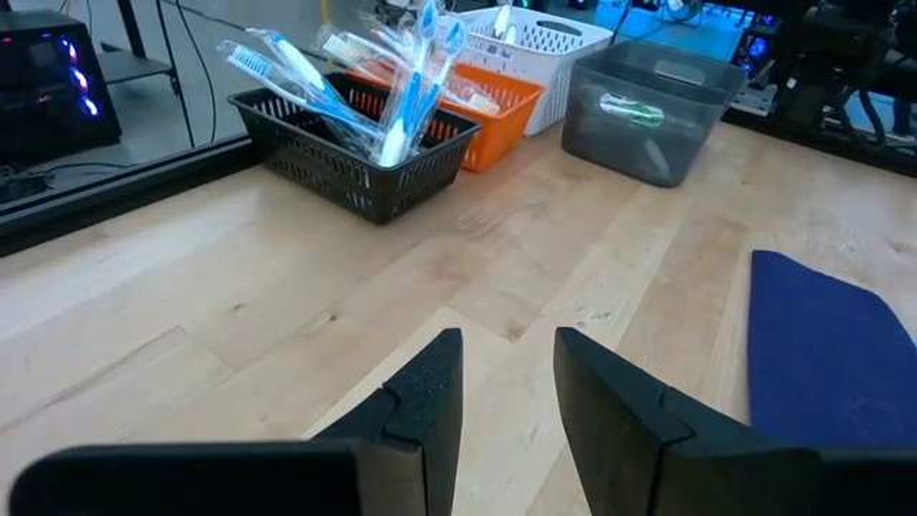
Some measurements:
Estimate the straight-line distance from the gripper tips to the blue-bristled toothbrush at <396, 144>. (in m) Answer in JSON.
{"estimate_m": 0.250}
